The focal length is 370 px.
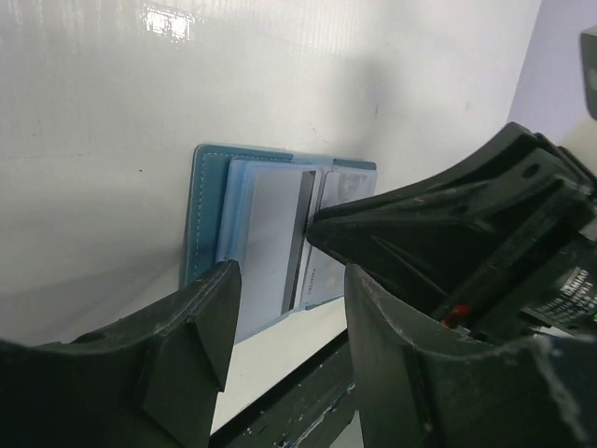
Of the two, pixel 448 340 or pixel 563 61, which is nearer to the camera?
pixel 448 340

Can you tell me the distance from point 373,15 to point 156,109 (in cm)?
15.7

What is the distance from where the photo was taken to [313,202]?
21.5 cm

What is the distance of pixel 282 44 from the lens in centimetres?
16.9

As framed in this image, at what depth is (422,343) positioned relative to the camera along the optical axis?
0.07 m

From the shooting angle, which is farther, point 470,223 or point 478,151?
point 478,151

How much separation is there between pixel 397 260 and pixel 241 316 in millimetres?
89

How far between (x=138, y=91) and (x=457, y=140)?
40.3 centimetres

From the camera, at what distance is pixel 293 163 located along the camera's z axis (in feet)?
0.63

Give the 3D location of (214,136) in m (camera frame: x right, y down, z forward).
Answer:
(-0.036, -0.037, 0.153)

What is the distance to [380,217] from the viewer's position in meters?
0.19

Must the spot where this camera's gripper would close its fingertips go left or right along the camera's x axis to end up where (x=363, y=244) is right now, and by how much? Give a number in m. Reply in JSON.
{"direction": "right", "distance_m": 0.040}

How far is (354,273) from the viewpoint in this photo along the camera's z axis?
12.5cm

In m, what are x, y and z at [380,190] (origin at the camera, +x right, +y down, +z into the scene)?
(0.067, -0.028, 0.303)

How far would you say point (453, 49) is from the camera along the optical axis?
0.34 meters

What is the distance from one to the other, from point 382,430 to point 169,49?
13.3 centimetres

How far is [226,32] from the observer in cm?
14.4

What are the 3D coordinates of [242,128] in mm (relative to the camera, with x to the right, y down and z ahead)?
(-25, -43, 164)

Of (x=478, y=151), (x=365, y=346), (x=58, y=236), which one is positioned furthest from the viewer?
(x=478, y=151)

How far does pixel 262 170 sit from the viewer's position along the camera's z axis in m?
0.17

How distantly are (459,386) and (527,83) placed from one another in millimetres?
759

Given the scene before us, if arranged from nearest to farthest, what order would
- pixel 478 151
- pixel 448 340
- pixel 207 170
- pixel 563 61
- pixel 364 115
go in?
1. pixel 448 340
2. pixel 207 170
3. pixel 478 151
4. pixel 364 115
5. pixel 563 61

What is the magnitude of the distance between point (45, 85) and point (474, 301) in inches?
7.50

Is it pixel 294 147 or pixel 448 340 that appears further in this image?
pixel 294 147

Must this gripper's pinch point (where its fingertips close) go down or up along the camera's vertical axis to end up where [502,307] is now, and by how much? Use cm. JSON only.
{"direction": "down", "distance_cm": 2.3}

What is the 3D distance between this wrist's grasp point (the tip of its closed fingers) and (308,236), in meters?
0.07

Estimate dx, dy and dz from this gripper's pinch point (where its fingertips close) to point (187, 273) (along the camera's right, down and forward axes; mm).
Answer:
(-45, 5, 12)
